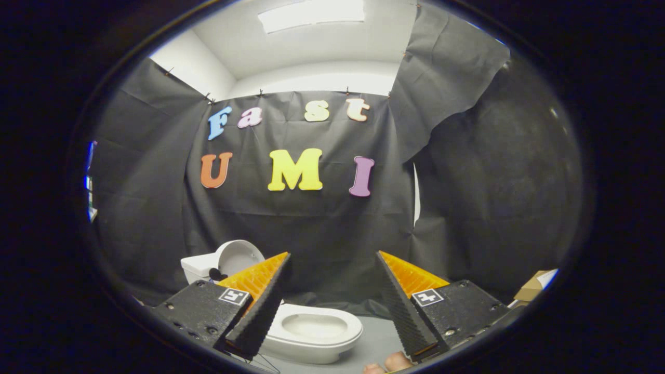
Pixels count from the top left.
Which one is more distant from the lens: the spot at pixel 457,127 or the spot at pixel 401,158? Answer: The spot at pixel 401,158 lies farther out.
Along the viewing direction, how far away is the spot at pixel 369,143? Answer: I'd estimate 117.8 cm.
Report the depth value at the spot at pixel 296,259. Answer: Somewhere near 110.4 cm.
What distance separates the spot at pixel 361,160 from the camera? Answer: Its depth is about 115.3 cm.
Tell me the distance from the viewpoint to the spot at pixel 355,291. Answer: The depth is 107.0 cm.
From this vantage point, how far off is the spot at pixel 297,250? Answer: Maybe 111.2 cm.
